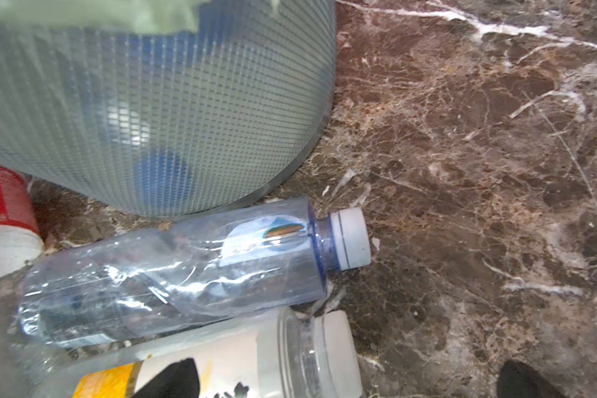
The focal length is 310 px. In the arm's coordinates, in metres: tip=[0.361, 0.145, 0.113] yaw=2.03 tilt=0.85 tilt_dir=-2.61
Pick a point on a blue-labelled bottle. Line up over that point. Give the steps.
Blue-labelled bottle: at (233, 263)
Spot straight below the gripper: (350, 364)
Gap right in the picture ≈ -0.057 m
Gap up in the picture ≈ 0.044 m
Picture right, in the arm's axes = (cos(yaw), sin(yaw)) = (cos(2.03), sin(2.03)) = (-0.443, 0.896)
Picture up, in the arm's axes = (-sin(yaw), cos(yaw)) = (-0.896, -0.443)
Move = gap right * picture right + gap up * picture up = -0.057 * (-0.443, 0.896) + 0.044 * (-0.896, -0.443) = (-0.014, -0.071) m
Goal = tip + move = (0.361, 0.145) + (-0.014, -0.071) = (0.347, 0.074) m
Distance to move = sqrt((-0.014)^2 + (-0.071)^2) = 0.072 m
Lined up before the move (within 0.02 m)? 0.072 >= 0.02, so no
